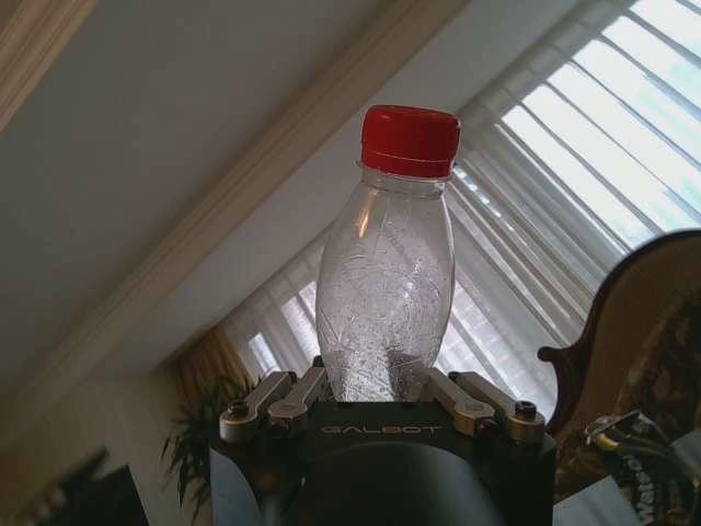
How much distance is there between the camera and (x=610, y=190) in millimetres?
2252

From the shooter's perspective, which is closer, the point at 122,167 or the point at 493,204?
the point at 122,167

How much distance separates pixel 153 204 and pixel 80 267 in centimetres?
51.1

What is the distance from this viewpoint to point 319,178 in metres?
2.23

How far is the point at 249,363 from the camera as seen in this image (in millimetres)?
3104

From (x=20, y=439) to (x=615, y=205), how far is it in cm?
379.7

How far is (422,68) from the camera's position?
6.417 ft

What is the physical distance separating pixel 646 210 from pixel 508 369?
1.08 meters

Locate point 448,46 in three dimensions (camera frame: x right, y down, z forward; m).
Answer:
(0.463, -0.993, 1.930)

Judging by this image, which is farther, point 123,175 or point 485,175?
point 485,175

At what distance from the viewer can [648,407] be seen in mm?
1319

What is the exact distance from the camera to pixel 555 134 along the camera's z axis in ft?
7.93

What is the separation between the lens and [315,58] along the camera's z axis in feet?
6.25

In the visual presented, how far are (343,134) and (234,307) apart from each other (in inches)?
59.60

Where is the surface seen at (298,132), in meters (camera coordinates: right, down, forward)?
(-0.228, -0.640, 2.052)

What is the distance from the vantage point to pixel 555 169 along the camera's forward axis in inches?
94.04

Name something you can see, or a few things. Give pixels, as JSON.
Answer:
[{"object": "bottle", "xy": [386, 285]}]
